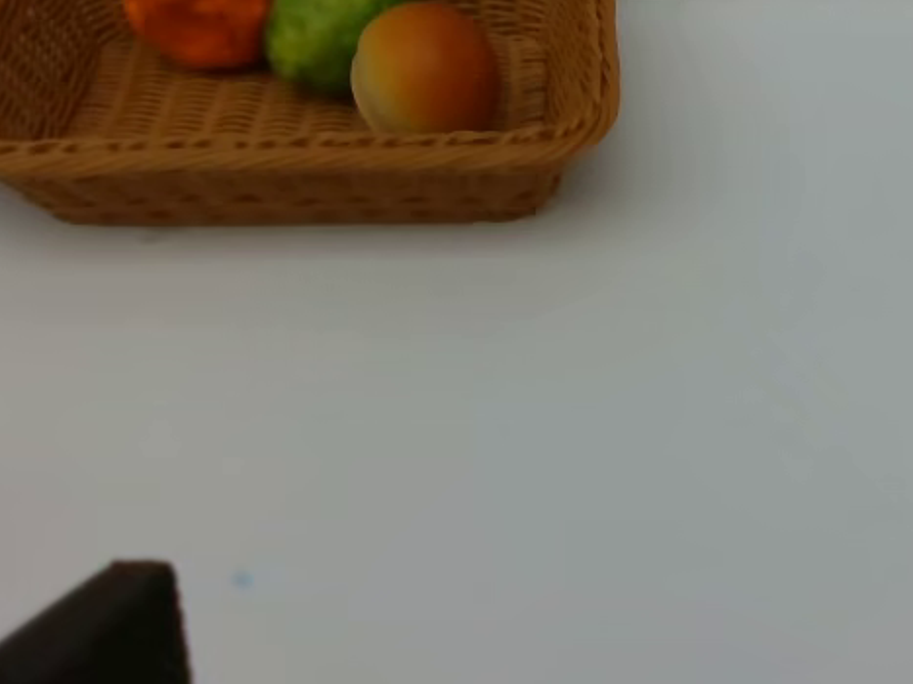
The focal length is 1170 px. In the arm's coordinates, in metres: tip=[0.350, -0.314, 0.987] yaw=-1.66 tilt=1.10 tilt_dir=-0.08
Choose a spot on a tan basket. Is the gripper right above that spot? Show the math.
Tan basket: at (288, 167)
Where the gripper would land: below the picture
Offset right in the picture ≈ -0.136 m
Offset up in the picture ≈ 0.309 m
Picture right, in the arm's axes = (cos(yaw), sin(yaw)) = (cos(-1.66), sin(-1.66)) = (-0.089, -0.996)
Picture up, in the arm's axes = (-sin(yaw), cos(yaw)) = (0.996, -0.089)
Move = offset right × picture right + offset up × picture up = -0.136 × (-0.089, -0.996) + 0.309 × (0.996, -0.089) = (0.320, 0.108) m
New position = tip + move = (0.350, -0.314) + (0.320, 0.108) = (0.670, -0.206) m
Distance to move = √(0.320² + 0.108²) = 0.338 m
Lined up (within 0.02 m)? 0.338 ≥ 0.02, so no
